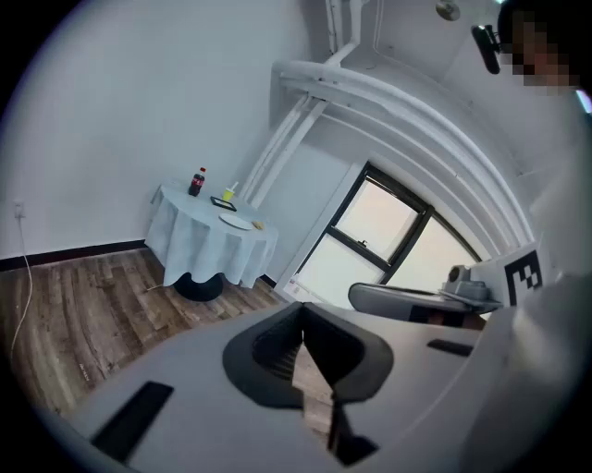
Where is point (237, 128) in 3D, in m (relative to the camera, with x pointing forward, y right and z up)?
(1.051, -0.546, 0.998)

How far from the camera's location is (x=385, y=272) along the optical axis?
1.456m

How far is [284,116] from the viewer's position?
1343 millimetres

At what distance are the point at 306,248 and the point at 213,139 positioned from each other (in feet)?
4.295

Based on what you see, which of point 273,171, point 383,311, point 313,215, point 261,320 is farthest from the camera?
point 313,215

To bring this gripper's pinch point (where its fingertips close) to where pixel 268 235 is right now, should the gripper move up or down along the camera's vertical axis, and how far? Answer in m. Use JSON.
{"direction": "up", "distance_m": 0.061}

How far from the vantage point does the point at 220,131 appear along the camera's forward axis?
3.093 ft

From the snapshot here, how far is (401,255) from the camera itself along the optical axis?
135.6cm

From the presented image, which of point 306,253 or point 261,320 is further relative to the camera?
point 306,253

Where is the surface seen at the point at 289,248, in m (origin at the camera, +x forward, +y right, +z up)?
(1.436, -0.066, -0.131)

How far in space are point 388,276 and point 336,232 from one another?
2.682 feet

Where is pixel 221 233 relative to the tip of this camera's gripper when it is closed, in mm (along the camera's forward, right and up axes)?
(430, -318, 66)

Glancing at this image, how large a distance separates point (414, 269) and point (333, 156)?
5.125ft

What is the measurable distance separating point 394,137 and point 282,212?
133.3 cm

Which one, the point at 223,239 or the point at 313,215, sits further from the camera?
the point at 313,215

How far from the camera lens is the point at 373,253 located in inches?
58.81

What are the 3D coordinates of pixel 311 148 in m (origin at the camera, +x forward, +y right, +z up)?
(1.270, 0.150, 0.890)

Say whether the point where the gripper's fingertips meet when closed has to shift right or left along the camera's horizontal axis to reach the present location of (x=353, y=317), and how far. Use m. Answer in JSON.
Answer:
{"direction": "right", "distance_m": 0.028}

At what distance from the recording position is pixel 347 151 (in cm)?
119.0

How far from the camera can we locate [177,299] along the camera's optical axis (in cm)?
76.5

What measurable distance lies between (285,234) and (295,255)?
0.243m

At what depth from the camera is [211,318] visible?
830 millimetres

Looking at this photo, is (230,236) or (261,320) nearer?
(261,320)

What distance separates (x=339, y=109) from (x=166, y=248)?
1.762m

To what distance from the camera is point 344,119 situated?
44.98 inches

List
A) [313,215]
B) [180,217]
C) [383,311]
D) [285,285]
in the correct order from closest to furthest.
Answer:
[383,311] < [180,217] < [313,215] < [285,285]

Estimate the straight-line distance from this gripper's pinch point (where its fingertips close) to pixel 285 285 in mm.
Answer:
1463
